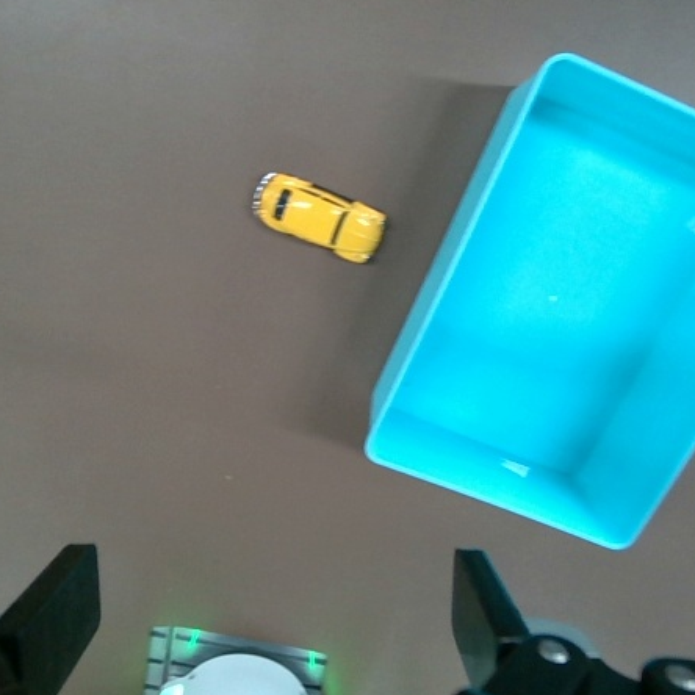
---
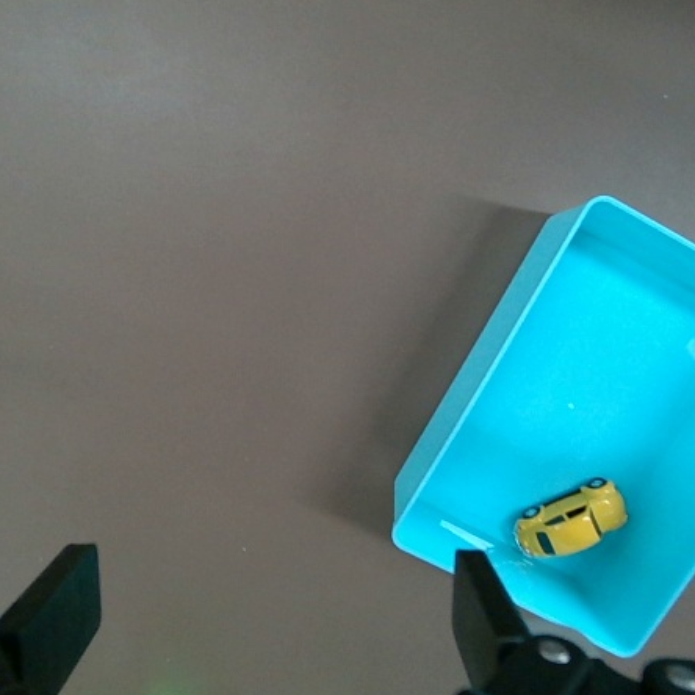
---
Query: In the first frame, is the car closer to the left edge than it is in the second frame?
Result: yes
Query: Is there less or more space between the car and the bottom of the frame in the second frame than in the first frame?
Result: less
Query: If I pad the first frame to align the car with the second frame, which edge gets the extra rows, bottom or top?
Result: top
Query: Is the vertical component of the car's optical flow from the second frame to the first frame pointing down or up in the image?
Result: up
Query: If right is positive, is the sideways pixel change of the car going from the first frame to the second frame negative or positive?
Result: positive
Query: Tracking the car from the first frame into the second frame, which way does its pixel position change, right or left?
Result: right
